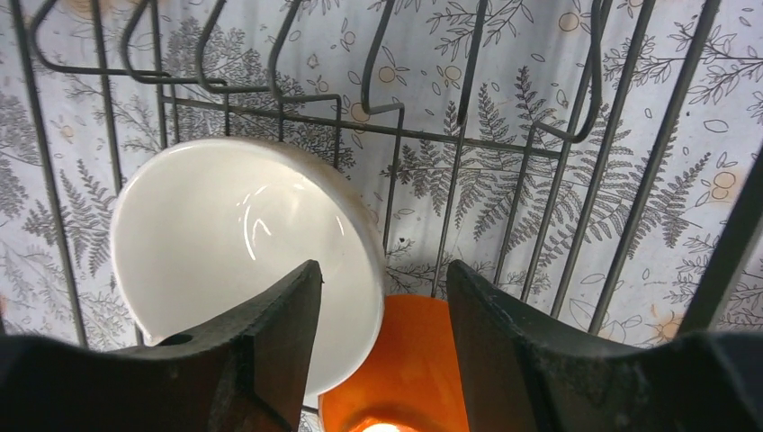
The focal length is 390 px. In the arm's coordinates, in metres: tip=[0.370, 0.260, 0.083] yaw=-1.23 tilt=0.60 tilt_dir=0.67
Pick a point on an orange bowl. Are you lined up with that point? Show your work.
Orange bowl: at (408, 379)
Where the gripper would land if lowered vertically: (383, 268)
Offset right in the image ≈ 0.009 m
Offset up in the image ≈ -0.058 m
Image right, in the arm's axes = (cos(yaw), sin(yaw)) = (cos(-1.23), sin(-1.23)) = (0.334, -0.942)
Image up, in the arm's axes = (-sin(yaw), cos(yaw)) = (0.942, 0.334)
Move = offset right × image right + offset up × image up = 0.009 × (0.334, -0.942) + (-0.058) × (0.942, 0.334) = (-0.052, -0.028) m
Target = tip + move = (0.370, 0.260) + (-0.052, -0.028) = (0.318, 0.232) m
Distance to move = √((-0.052)² + (-0.028)²) = 0.059 m
Lined up (within 0.02 m)? 0.059 ≥ 0.02, so no
